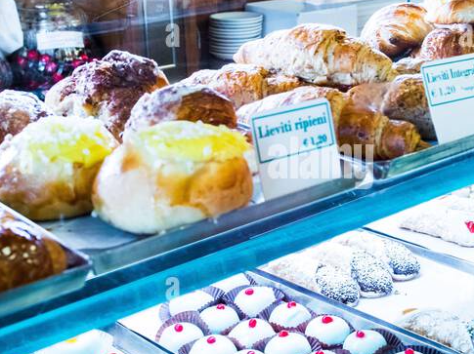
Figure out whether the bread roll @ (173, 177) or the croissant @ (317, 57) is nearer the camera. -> bread roll
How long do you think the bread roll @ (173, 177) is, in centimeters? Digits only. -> 9.0
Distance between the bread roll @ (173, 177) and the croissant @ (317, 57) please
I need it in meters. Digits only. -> 0.278
